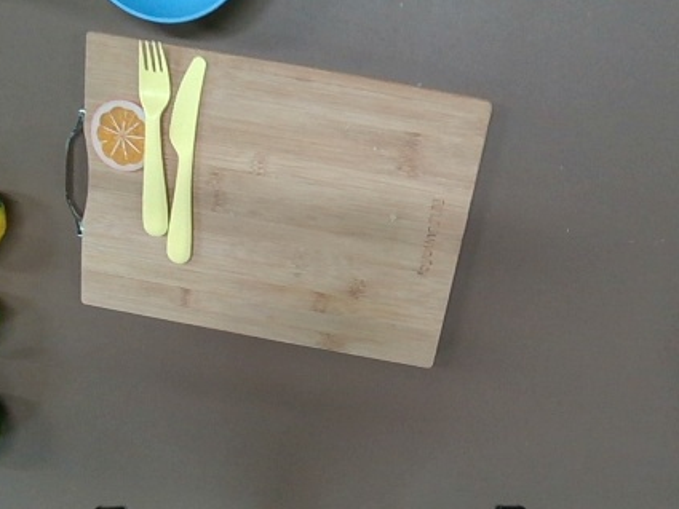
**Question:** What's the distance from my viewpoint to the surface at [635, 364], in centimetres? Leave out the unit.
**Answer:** 55.0

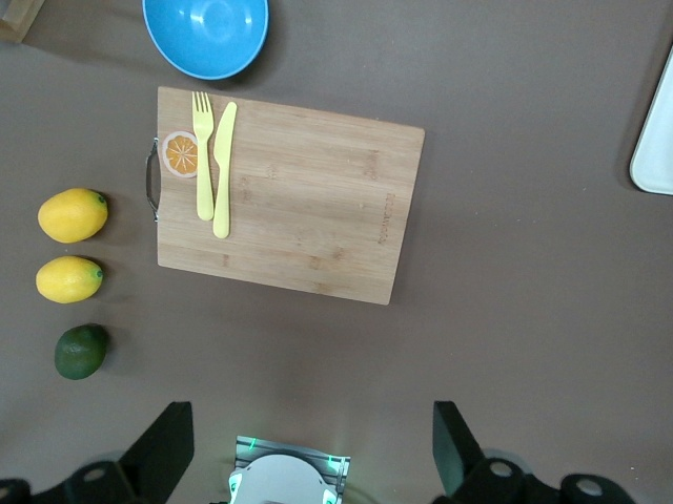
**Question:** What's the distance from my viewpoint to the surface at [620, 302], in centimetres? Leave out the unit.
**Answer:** 55.1

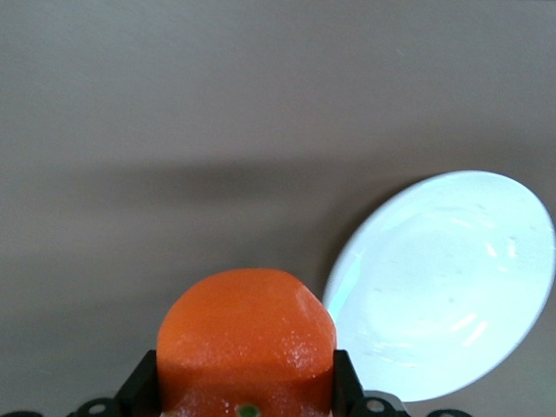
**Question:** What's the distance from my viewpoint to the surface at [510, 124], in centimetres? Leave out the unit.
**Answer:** 32.6

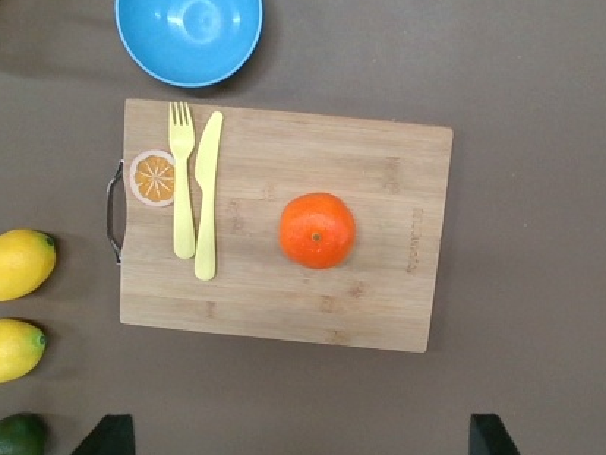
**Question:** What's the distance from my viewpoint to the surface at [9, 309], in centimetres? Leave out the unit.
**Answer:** 63.9

